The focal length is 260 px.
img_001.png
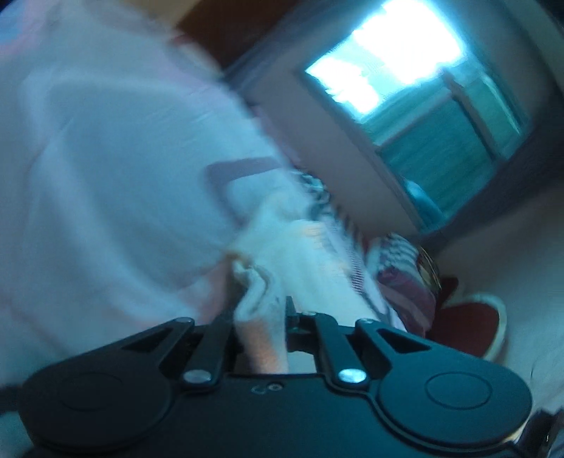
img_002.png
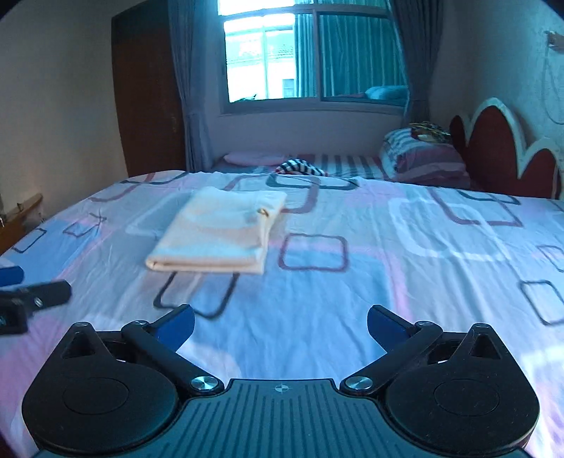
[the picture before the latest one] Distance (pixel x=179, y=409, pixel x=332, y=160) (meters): 1.91
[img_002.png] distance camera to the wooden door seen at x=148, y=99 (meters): 2.03
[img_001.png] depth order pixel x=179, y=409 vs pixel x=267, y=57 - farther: pixel x=267, y=57
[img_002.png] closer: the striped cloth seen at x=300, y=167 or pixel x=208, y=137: striped cloth seen at x=300, y=167
